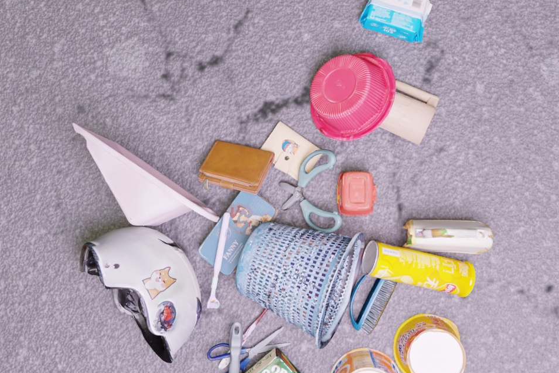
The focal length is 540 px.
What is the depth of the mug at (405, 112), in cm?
111.5
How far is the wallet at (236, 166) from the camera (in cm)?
109.8
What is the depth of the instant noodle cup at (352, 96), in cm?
108.2
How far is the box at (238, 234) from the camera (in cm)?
110.4
